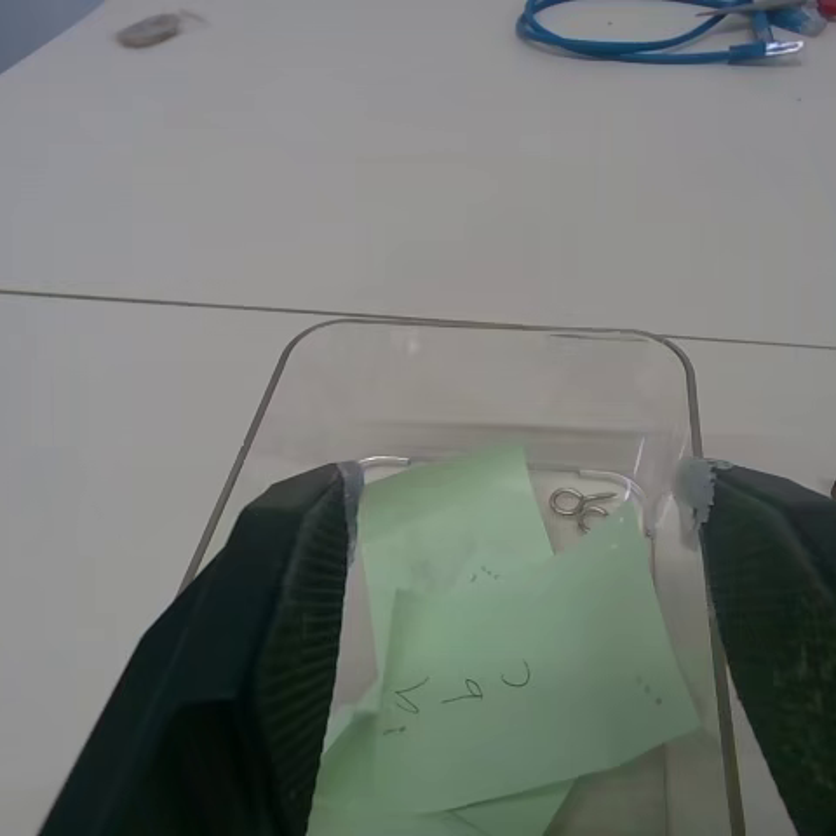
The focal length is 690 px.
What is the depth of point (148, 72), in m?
0.474
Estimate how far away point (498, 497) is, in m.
0.202
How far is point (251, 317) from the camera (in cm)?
27.1
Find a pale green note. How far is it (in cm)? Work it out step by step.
Pixel: (530, 680)
Opposite edges: (381, 704), (663, 625)
Span in the image = √((663 - 381)² + (704 - 625)²) = 293 px
True span ≈ 7.3 cm
Distance = focal length × true span / span in the image = 690 × 7.3 / 293 = 17.2 cm
